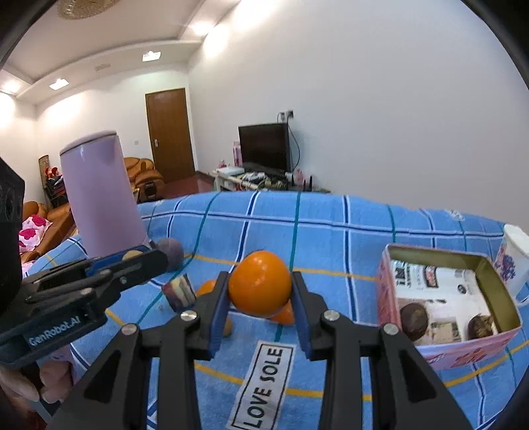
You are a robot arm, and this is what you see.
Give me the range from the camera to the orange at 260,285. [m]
0.097 m
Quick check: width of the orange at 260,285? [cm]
3.3 cm
